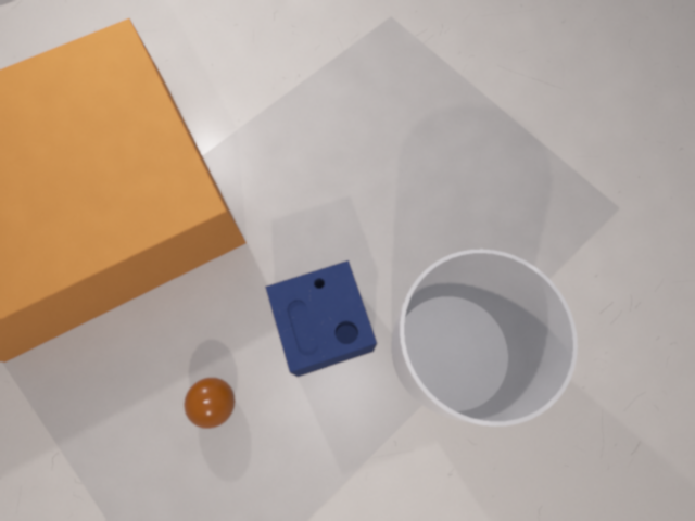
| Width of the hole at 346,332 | 1.9 centimeters |
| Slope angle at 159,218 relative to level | 0° |
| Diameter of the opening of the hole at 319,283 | 0.9 centimeters |
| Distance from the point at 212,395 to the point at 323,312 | 11.5 centimeters |
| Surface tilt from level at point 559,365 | 90° |
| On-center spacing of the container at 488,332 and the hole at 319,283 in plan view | 13.0 centimeters |
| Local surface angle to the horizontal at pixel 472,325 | 0° |
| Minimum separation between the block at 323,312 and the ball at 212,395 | 5.5 centimeters |
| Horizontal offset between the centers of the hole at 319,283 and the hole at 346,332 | 4.7 centimeters |
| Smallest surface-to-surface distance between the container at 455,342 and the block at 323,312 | 1.2 centimeters |
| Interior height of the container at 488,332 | 11.6 centimeters |
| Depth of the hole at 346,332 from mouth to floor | 1.9 centimeters |
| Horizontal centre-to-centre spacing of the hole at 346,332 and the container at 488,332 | 9.7 centimeters |
